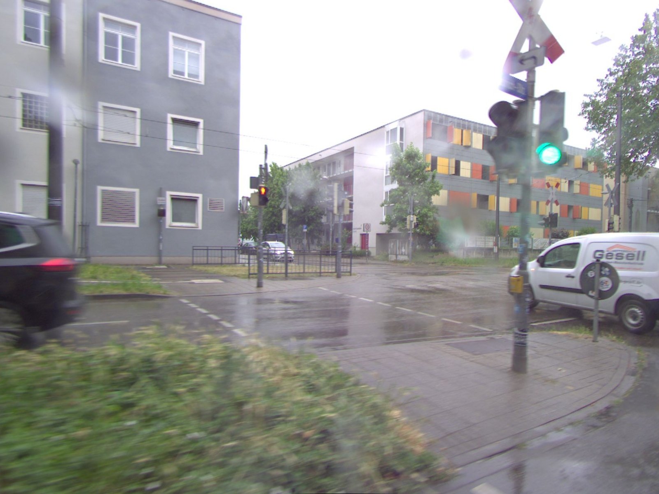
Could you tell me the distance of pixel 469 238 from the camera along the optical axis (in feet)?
103

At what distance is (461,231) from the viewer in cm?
3256

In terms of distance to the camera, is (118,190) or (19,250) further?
(118,190)

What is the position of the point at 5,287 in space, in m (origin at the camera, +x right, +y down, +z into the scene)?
(-3.65, 0.44, 4.72)

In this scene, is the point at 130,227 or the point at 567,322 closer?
the point at 567,322

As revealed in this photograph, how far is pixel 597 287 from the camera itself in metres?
6.38

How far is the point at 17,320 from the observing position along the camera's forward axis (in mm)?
4770

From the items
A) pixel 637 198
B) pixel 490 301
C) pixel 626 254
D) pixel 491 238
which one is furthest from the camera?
pixel 637 198

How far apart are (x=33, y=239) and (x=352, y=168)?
41279mm

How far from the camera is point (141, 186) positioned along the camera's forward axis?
20.5 m

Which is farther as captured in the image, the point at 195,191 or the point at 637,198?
the point at 637,198

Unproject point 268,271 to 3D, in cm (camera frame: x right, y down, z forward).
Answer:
(-228, 88, 1532)

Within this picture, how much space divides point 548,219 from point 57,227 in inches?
883

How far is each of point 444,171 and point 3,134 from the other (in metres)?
30.6

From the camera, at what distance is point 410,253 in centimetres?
2987

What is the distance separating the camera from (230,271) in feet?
49.8

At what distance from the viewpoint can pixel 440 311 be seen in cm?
862

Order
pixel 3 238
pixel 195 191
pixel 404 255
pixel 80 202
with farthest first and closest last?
pixel 404 255 > pixel 195 191 > pixel 80 202 > pixel 3 238

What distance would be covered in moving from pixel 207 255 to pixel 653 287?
1956 centimetres

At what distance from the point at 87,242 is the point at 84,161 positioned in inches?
661

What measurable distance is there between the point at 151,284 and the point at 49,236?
17.3 ft

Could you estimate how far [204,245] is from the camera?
20.4m

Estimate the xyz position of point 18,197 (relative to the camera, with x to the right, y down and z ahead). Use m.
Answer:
(-13.56, -2.08, 18.29)
